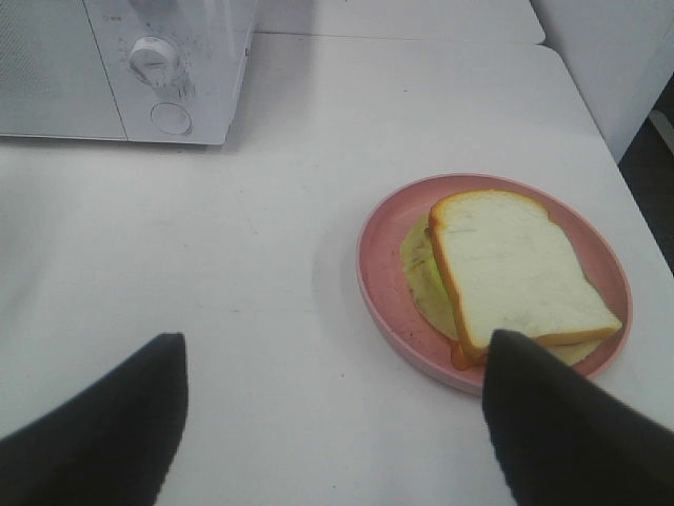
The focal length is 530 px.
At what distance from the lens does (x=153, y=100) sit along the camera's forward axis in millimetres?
473

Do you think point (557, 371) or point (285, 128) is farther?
point (285, 128)

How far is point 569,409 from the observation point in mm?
85

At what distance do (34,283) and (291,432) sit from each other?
238 mm

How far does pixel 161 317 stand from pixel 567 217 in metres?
0.346

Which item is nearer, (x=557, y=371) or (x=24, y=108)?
(x=557, y=371)

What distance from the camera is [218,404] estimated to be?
0.361 meters

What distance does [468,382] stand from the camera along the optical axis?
13.95 inches

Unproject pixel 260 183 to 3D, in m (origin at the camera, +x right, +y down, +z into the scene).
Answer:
(-0.073, -0.047, 0.503)

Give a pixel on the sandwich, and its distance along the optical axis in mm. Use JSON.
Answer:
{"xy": [516, 269], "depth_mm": 382}

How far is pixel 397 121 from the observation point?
0.575 m

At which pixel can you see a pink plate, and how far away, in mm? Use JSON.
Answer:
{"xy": [371, 254], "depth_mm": 435}

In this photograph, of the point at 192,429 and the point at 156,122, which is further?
the point at 156,122

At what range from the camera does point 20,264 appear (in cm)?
43.0

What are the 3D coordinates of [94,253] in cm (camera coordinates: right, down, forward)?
(-20.1, 1.7, 44.0)

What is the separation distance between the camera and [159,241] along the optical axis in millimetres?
451

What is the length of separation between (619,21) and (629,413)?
584mm

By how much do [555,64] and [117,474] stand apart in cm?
70.1

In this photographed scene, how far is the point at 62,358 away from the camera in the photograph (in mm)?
378
